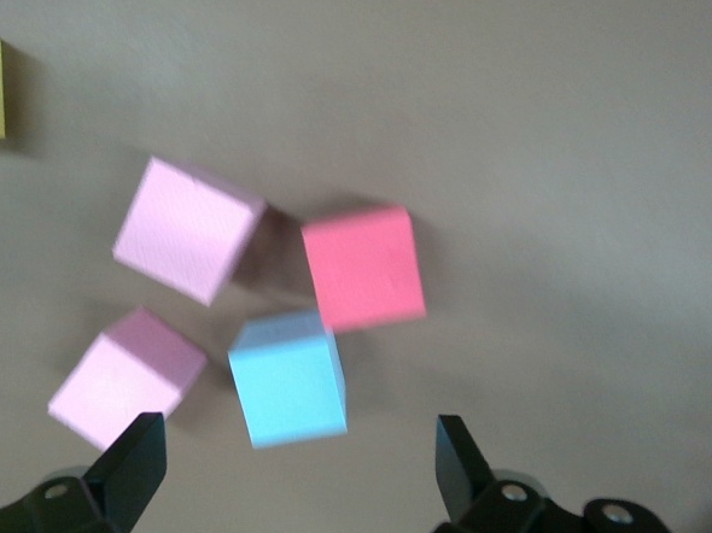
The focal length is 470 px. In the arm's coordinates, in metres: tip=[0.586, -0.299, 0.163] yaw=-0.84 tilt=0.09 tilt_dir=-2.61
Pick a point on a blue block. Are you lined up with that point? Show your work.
Blue block: pixel (284, 356)
Where the gripper would land: (315, 336)
Offset right in the image ≈ -0.018 m
Offset up in the image ≈ -0.011 m
Image right, in the arm's axes = (cos(yaw), sin(yaw)) = (cos(-0.84), sin(-0.84)) = (0.667, -0.745)
Image up, in the arm's axes = (-sin(yaw), cos(yaw)) = (0.745, 0.667)
Move = offset right × image right + offset up × image up = -0.018 × (0.667, -0.745) + (-0.011) × (0.745, 0.667) = (-0.020, 0.006) m
Goal = tip + move = (0.586, -0.299) + (-0.020, 0.006) = (0.566, -0.293) m
Length of the move = √((-0.020)² + 0.006²) = 0.021 m
Lined up (within 0.02 m)? 0.021 ≥ 0.02, so no
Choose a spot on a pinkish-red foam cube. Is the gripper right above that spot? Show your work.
Pinkish-red foam cube: pixel (362, 256)
Where the gripper would land: (315, 336)
Offset right in the image ≈ 0.028 m
Offset up in the image ≈ 0.048 m
Image right, in the arm's axes = (cos(yaw), sin(yaw)) = (cos(-0.84), sin(-0.84)) = (0.667, -0.745)
Image up, in the arm's axes = (-sin(yaw), cos(yaw)) = (0.745, 0.667)
Move = offset right × image right + offset up × image up = 0.028 × (0.667, -0.745) + 0.048 × (0.745, 0.667) = (0.054, 0.011) m
Goal = tip + move = (0.586, -0.299) + (0.054, 0.011) = (0.640, -0.288) m
Length of the move = √(0.054² + 0.011²) = 0.055 m
Lined up (within 0.02 m)? 0.055 ≥ 0.02, so no
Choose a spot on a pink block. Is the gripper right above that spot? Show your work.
Pink block: pixel (139, 367)
Where the gripper would land: (315, 336)
Offset right in the image ≈ -0.106 m
Offset up in the image ≈ -0.018 m
Image right, in the arm's axes = (cos(yaw), sin(yaw)) = (cos(-0.84), sin(-0.84)) = (0.667, -0.745)
Image up, in the arm's axes = (-sin(yaw), cos(yaw)) = (0.745, 0.667)
Move = offset right × image right + offset up × image up = -0.106 × (0.667, -0.745) + (-0.018) × (0.745, 0.667) = (-0.084, 0.067) m
Goal = tip + move = (0.586, -0.299) + (-0.084, 0.067) = (0.502, -0.232) m
Length of the move = √((-0.084)² + 0.067²) = 0.107 m
Lined up (within 0.02 m)? 0.107 ≥ 0.02, so no
